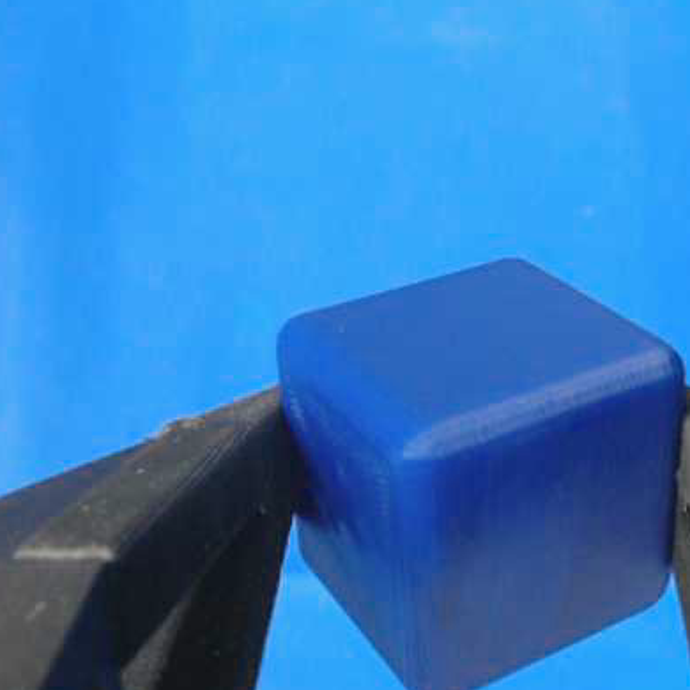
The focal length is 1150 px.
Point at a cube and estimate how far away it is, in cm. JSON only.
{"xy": [485, 421], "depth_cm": 11.9}
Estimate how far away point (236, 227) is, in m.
0.419
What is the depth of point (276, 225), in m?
0.422
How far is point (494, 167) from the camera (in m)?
0.444
